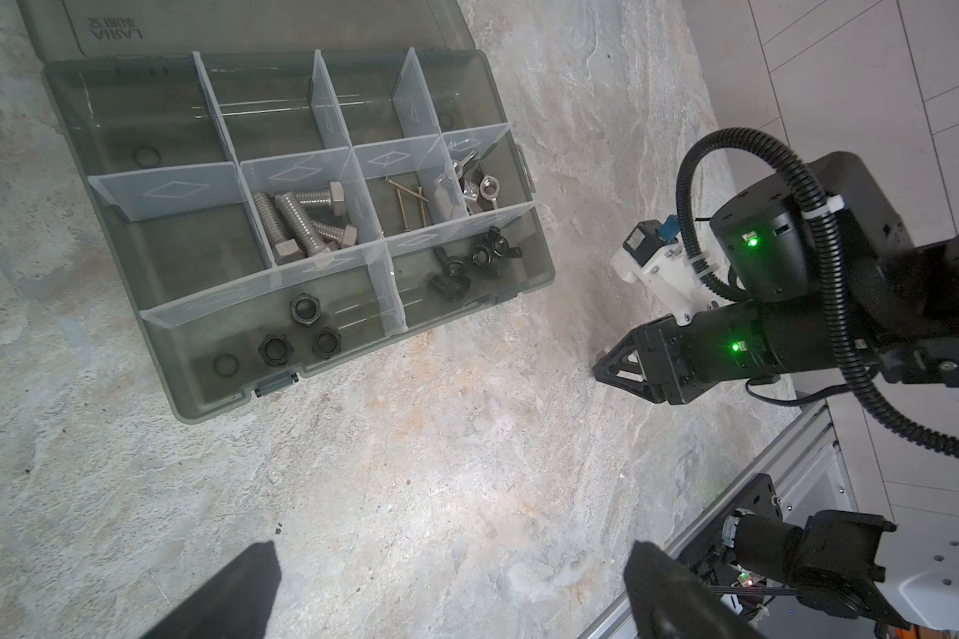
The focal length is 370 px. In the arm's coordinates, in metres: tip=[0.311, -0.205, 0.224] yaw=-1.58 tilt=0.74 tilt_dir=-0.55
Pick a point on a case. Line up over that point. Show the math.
Case: pixel (184, 247)
Where the gripper would land: (328, 459)
Error right in the picture ≈ -0.102 m
Error up in the picture ≈ 0.140 m
Picture right, in the arm's axes = (cos(yaw), sin(yaw)) = (cos(-1.58), sin(-1.58)) = (-0.009, -1.000)
Picture up, in the arm's axes = (-sin(yaw), cos(yaw)) = (1.000, -0.009)
Move = error right × picture right + error up × picture up = -0.102 × (-0.009, -1.000) + 0.140 × (1.000, -0.009) = (0.141, 0.101) m
Target = tip + move = (0.311, -0.205) + (0.141, 0.101) = (0.452, -0.104) m
Distance to move = √(0.141² + 0.101²) = 0.173 m
Lined up to begin with (within 0.02 m)? 0.173 ≥ 0.02, so no
